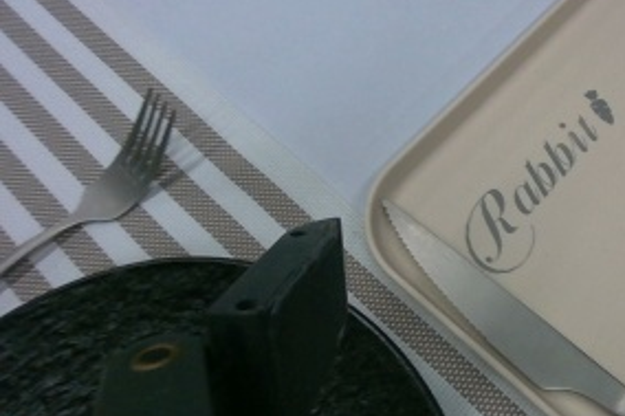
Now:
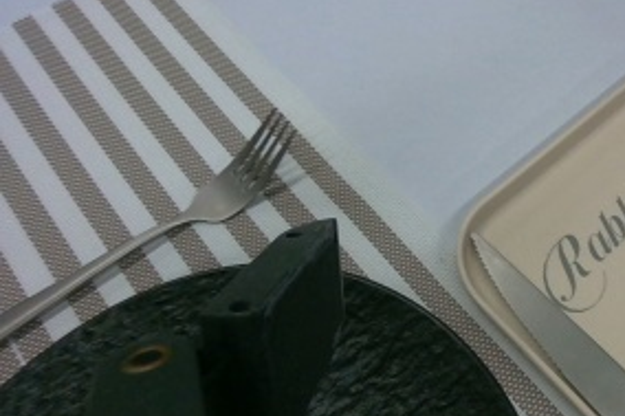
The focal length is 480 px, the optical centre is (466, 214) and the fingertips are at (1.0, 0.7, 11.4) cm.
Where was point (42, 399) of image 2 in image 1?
out of view
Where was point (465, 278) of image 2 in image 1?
[373, 247]
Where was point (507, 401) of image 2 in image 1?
[418, 380]
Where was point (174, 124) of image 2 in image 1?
[52, 115]
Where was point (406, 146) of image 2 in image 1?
[310, 113]
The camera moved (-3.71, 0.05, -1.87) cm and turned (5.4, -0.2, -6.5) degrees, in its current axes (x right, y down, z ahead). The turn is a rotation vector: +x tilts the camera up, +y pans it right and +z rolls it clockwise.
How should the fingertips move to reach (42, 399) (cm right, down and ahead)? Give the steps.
Match in image 1: out of view, so can't triangulate
Estimated depth: about 16.8 cm
Right of the camera: about -15.0 cm
Down from the camera: about 6.6 cm
From the fingertips = (right, down, depth) - fingertips = (-15.0, 6.6, 16.8) - (1.0, 0.7, 11.4) = (-16.0, 5.9, 5.4) cm
Between the fingers? no
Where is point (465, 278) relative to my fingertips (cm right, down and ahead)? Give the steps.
Match in image 1: (373, 247)
Lens distortion: small
Corrected for the turn = (373, 247) rotated by (-5.4, 0.2, 6.5) degrees = (368, 282)
Shift in x = 368 - 465 = -97 px
Pixels from centre = 368 - 466 = -98 px
Depth = (focal length * move right - pixels from centre * move ahead) / shift = (480 * (-3.71) - (-98) * (-1.87)) / (-97) = (-1780.8 - 183.26) / (-97) = -1964.06 / (-97) = 20.2 cm
Right of the camera = (x - centre x) * depth / focal length = (465 - 466) * 20.2 / 480 = 0.0 cm
Down from the camera = (y - centre y) * depth / focal length = (278 - 214) * 20.2 / 480 = 2.7 cm
From the fingertips = (right, down, depth) - fingertips = (0.0, 2.7, 20.2) - (1.0, 0.7, 11.4) = (-1.0, 2.0, 8.8) cm
Between the fingers? no
